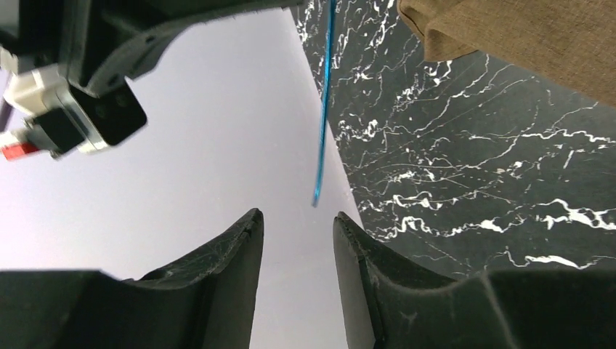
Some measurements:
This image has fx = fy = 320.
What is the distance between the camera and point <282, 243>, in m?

Looks like 0.670 m.

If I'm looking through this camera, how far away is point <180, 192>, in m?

Maybe 0.647 m.

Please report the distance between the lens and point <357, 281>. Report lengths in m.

0.087 m or so.

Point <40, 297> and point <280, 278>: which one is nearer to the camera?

Looks like point <40, 297>.

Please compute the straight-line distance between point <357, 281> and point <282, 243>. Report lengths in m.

0.596 m or so.

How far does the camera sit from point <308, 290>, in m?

Roughly 0.662 m from the viewpoint.

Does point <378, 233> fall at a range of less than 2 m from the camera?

Yes

